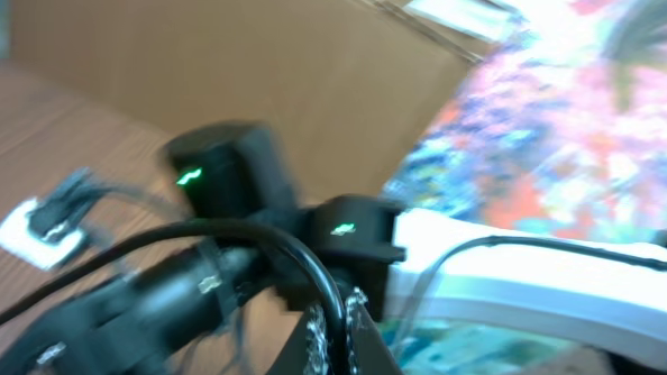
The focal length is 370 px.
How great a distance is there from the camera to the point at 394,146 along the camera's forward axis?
0.788m

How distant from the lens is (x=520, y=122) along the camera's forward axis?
760 mm

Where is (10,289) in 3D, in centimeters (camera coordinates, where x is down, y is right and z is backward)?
(12.1, -38.5, -44.1)

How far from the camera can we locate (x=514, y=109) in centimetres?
74.4

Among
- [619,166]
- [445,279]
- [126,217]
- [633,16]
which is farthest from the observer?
[619,166]

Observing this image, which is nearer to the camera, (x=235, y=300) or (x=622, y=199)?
(x=235, y=300)

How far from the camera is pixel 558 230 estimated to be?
91.9 cm

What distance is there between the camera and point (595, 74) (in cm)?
69.7

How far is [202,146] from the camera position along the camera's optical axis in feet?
0.706

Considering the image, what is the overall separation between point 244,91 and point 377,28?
0.286 metres

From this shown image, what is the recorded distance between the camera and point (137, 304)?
20.6cm

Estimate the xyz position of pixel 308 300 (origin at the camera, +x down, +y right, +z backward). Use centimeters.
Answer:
(7.0, -1.6, -22.6)

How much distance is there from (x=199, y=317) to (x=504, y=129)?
0.737 metres

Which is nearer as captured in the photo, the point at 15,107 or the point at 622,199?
the point at 15,107

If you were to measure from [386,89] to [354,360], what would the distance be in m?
0.701

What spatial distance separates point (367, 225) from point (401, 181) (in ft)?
2.072

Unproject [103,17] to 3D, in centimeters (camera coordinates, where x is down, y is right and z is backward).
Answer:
(-31.0, -41.9, -67.1)

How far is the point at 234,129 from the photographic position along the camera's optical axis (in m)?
0.235

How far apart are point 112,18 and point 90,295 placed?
0.664m

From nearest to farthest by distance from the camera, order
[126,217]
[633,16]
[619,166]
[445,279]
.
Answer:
[445,279]
[126,217]
[633,16]
[619,166]

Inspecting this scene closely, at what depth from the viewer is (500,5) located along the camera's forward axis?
0.627 m

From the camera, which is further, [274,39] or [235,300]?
[274,39]

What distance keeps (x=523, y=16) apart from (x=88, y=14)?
78.9 cm
